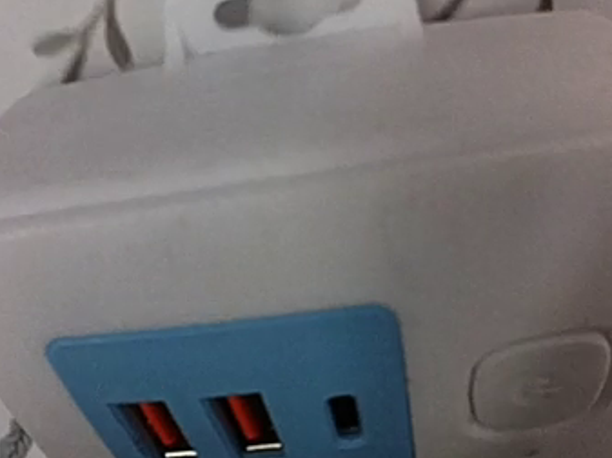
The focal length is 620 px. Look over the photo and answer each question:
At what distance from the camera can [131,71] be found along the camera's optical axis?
0.066m

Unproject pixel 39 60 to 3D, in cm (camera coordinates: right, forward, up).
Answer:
(-3.3, 7.0, 2.0)

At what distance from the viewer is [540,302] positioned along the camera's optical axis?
5.3cm

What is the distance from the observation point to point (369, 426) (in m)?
0.063

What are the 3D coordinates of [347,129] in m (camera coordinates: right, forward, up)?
(0.003, 0.048, 0.008)

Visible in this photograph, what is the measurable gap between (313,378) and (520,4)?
1.88 inches

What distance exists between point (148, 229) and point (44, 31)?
1.40 inches

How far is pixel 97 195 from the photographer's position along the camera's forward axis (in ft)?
0.160

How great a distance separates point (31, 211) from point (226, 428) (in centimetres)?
3.1

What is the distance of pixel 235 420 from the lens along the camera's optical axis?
6.6 cm

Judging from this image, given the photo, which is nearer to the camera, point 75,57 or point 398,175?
point 398,175

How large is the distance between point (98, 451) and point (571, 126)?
0.061 meters

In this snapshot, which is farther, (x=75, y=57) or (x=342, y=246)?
(x=75, y=57)

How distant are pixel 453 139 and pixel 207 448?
0.043 m

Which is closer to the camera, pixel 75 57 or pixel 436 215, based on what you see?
pixel 436 215

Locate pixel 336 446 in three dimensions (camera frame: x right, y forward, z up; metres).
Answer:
(0.003, 0.065, -0.024)

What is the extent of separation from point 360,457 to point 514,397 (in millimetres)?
18

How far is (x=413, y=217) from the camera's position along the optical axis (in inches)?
1.88

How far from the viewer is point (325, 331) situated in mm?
55

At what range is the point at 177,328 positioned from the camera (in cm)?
5.5

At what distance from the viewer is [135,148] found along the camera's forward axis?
0.170ft
